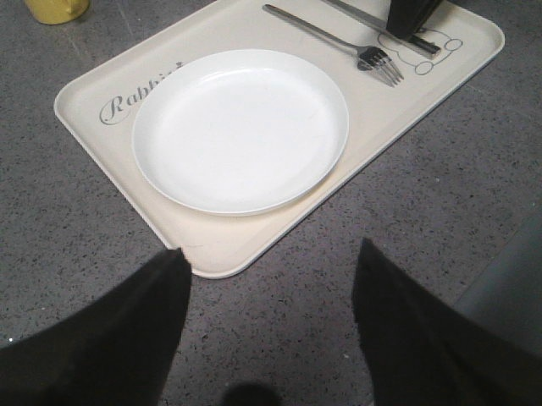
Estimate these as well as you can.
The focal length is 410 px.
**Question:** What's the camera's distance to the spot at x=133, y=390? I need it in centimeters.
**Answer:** Roughly 8.5 cm

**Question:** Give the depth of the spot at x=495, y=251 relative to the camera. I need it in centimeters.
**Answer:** Roughly 29.4 cm

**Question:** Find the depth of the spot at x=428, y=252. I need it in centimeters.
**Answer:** Roughly 29.7 cm

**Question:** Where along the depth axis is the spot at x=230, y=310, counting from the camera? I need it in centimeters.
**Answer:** Roughly 28.4 cm

